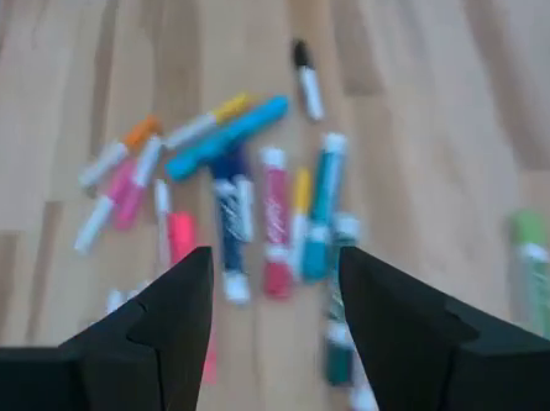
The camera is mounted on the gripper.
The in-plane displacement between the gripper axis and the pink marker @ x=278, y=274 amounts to 0.7 inches right and 4.1 inches down.
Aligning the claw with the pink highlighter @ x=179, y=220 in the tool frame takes 2.2 inches left and 3.0 inches down.
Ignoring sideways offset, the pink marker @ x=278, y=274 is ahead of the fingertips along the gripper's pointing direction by 6.1 inches.
